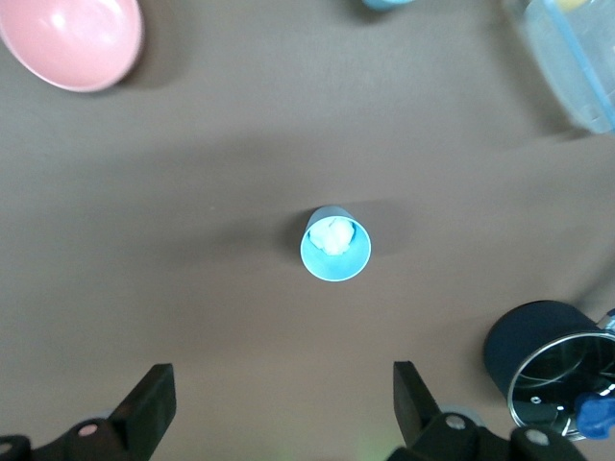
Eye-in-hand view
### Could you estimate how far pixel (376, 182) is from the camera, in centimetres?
Somewhere near 46.2 centimetres.

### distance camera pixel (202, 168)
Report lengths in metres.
I'd estimate 0.452 metres.

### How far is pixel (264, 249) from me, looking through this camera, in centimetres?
Around 48.9 centimetres.

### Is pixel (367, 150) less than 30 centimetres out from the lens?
nope

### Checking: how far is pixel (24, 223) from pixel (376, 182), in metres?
About 0.450 metres, straight-line.

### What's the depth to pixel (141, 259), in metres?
About 0.490 metres.

